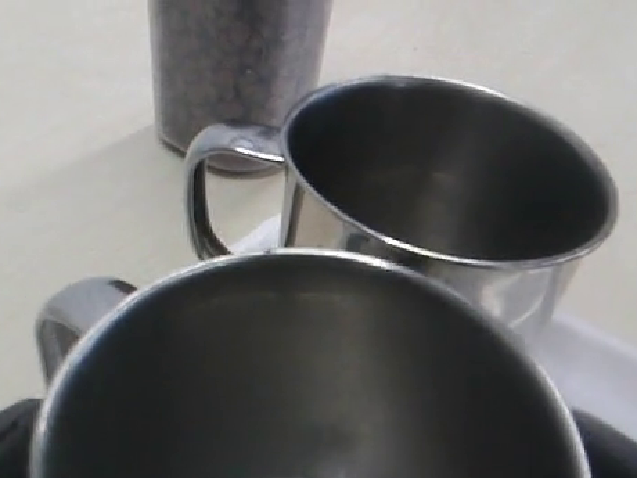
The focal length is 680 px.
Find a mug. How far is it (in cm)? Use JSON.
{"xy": [435, 176], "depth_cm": 19.6}
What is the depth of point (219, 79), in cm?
24.1
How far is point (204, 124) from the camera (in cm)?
25.5
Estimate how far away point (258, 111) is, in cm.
25.1
